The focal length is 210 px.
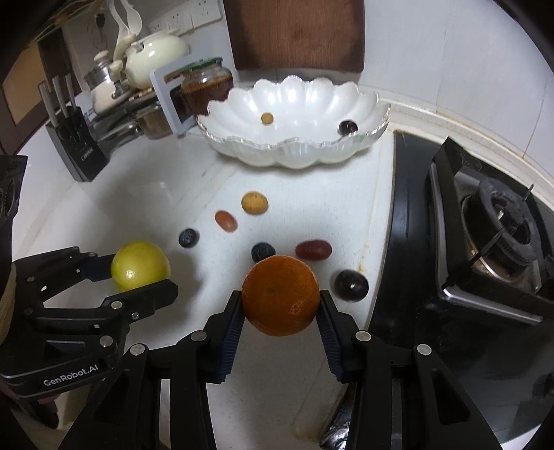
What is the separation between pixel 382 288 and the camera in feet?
0.535

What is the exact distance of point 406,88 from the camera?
27.4cm

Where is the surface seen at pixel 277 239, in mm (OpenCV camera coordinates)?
(-3, 2, 210)

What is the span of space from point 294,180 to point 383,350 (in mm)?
223

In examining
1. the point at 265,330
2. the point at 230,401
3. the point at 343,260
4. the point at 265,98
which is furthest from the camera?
the point at 265,98

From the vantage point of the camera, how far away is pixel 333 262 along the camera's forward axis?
189 millimetres

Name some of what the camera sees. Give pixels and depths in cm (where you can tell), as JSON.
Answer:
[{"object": "stove", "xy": [485, 242]}, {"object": "tan round fruit", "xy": [255, 203], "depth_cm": 21.5}, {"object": "orange", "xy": [280, 296], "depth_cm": 10.0}, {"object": "dark plum", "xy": [350, 286], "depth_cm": 15.1}]

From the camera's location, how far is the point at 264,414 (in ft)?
0.395

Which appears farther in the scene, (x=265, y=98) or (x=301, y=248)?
(x=265, y=98)

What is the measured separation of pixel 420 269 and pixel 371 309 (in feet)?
0.208

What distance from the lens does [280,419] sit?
0.117m

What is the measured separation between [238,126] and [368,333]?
36.1 cm

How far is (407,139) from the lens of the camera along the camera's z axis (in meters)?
0.288

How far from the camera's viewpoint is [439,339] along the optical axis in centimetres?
12.6

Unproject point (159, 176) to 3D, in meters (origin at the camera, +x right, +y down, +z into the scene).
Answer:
(-0.206, -0.105, 0.312)

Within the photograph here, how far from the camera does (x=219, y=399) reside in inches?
5.08

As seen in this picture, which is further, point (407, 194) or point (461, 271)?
point (407, 194)

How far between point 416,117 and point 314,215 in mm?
320
